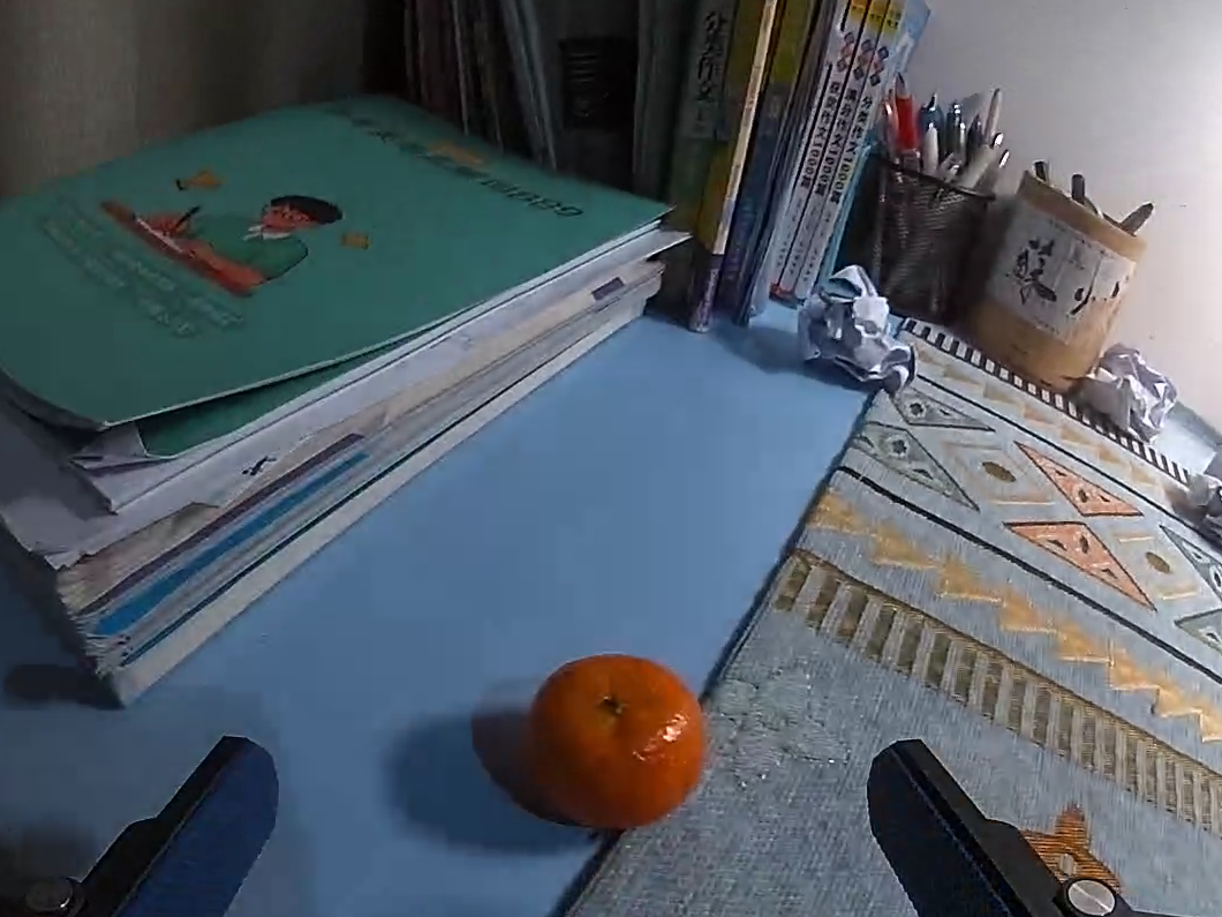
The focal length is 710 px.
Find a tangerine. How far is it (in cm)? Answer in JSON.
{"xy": [617, 742], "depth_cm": 13.5}
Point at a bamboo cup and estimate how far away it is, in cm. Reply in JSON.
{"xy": [1055, 284], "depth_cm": 33.1}
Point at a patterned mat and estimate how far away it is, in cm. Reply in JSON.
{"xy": [980, 693], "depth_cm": 18.8}
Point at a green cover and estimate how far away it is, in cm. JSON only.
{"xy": [277, 278], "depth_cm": 19.6}
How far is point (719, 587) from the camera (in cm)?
20.9
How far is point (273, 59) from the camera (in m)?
0.307
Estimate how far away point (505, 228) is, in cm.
25.5
